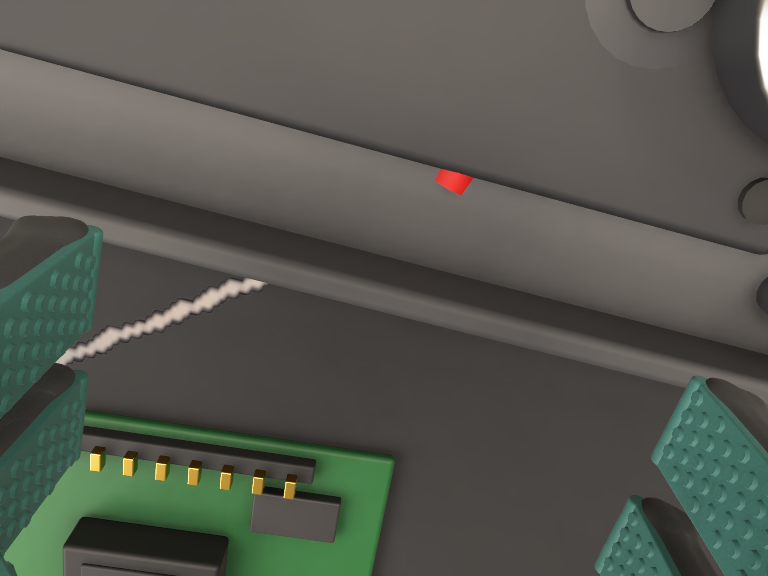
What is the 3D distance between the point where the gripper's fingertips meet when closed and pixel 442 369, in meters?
0.117

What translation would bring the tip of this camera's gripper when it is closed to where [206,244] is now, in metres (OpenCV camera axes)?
(-0.048, -0.037, 0.054)

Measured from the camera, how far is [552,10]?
0.185 meters

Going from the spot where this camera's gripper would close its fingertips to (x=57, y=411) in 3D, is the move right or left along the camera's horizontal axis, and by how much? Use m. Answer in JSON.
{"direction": "left", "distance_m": 0.056}

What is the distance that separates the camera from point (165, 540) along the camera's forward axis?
26.4cm

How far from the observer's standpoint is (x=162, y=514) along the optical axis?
10.60 inches

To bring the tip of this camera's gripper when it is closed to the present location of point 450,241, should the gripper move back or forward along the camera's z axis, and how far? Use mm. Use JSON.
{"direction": "forward", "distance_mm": 81}

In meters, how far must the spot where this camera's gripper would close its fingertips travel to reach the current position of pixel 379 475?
0.135

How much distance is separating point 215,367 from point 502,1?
15.8cm

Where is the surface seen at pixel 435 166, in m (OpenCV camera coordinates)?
(0.016, -0.037, 0.204)

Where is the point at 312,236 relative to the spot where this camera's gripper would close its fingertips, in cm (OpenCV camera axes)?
(-2.1, -4.2, 8.1)

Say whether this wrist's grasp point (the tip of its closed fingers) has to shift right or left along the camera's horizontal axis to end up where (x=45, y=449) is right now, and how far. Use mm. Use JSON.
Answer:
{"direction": "left", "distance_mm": 57}

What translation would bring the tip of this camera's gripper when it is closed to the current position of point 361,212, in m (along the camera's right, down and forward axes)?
(-0.006, -0.049, 0.078)

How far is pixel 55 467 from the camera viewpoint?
123 mm

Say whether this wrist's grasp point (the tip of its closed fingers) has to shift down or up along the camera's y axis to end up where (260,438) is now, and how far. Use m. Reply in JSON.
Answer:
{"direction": "down", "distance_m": 0.032}

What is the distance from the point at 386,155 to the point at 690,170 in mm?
91

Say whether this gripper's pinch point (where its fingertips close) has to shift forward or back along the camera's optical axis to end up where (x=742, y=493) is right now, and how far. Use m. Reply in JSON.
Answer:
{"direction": "back", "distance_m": 0.025}

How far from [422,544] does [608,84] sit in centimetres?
19.3

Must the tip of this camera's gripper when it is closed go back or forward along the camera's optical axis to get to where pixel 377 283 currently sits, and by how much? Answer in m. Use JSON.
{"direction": "forward", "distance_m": 0.058}

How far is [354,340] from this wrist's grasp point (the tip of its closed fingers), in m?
0.111
